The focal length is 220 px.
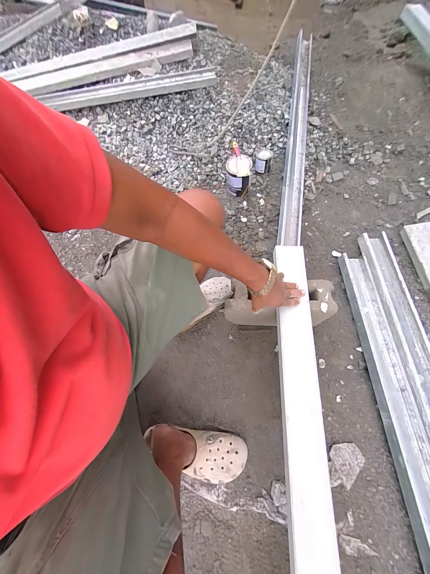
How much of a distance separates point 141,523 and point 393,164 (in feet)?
4.630

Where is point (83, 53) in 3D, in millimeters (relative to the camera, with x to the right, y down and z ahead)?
(-867, -1534, 1444)

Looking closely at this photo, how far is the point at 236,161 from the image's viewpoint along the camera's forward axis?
879mm

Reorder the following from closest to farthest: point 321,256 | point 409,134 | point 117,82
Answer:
point 321,256 < point 409,134 < point 117,82

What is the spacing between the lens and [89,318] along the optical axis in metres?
0.295

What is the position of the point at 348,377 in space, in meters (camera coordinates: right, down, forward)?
(0.416, 0.284, 0.686)

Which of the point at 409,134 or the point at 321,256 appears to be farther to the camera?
the point at 409,134

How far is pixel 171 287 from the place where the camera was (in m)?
0.439

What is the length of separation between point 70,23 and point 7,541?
250.2 cm

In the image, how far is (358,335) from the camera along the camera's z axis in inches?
27.38

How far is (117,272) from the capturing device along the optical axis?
415mm

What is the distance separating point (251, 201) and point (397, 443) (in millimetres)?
940

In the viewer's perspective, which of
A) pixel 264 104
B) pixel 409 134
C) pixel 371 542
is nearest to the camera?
pixel 371 542

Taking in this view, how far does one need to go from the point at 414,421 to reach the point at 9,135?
948 millimetres

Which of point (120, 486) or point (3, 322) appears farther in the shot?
point (120, 486)

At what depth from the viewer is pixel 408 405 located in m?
0.614

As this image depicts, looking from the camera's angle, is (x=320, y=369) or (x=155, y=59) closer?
(x=320, y=369)

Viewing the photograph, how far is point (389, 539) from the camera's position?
53.5 cm

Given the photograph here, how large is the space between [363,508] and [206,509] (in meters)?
0.403

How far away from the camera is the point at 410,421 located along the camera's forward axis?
1.983 ft

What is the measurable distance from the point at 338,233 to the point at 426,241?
26.9cm

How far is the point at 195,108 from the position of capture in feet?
4.154

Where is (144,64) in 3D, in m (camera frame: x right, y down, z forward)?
(-0.430, -1.354, 1.340)
